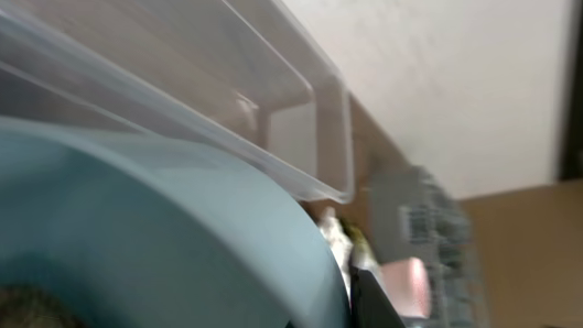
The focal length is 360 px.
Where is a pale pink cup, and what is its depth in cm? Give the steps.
Position in the image: (406, 283)
Opposite edges: (401, 261), (414, 317)
Size in the image = sqrt((414 - 401)^2 + (317 - 261)^2) = 57 px
Real size ≈ 6.9 cm
Depth = focal length * real size / size in the image = 360 * 6.9 / 57 = 43.6 cm
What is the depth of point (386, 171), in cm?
75.9
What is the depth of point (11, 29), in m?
0.114
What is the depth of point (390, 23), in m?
0.512
